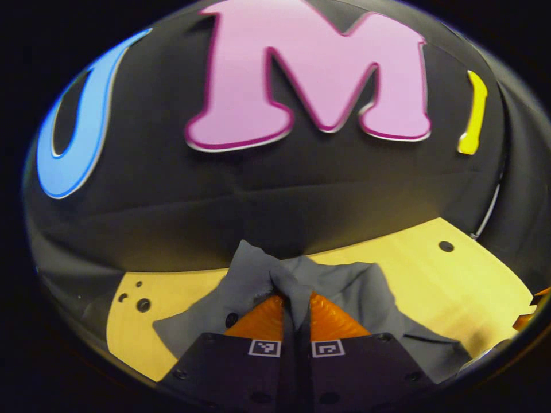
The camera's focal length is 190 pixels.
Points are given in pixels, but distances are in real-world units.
Pixel (244, 163) and pixel (205, 158): distance? Use a full sentence. The vector from pixel (244, 163) to pixel (205, 158) has a length of 5.0 centimetres.
What's the as-the-crow-flies distance from pixel (262, 230) to pixel (328, 160)? Tell me briefly. The distance from pixel (262, 230) to pixel (328, 160) is 17.1 centimetres.
How far back from the lens is pixel (397, 176)? Use a full sentence. From the viewpoint of this photo, pixel (397, 176) is 27.7 centimetres away.
Could you estimate how far pixel (205, 158) is from the camera? Use a full sentence. Relative to the camera, pixel (205, 158) sits at a depth of 20.6 centimetres.
